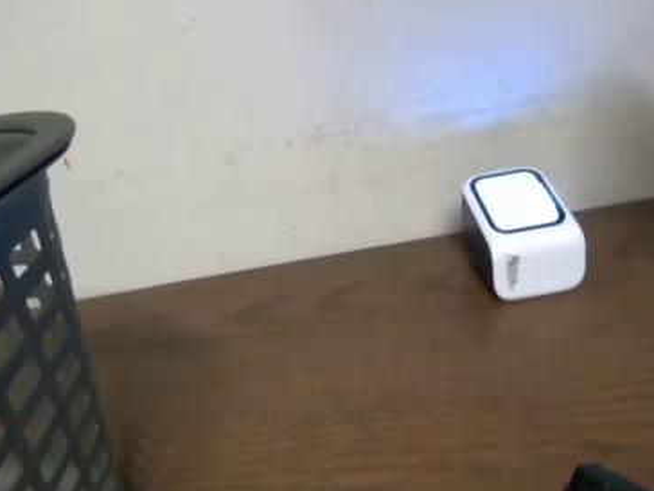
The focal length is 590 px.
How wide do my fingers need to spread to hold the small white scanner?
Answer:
About 10.2 cm.
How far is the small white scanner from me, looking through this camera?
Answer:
About 54.4 cm.
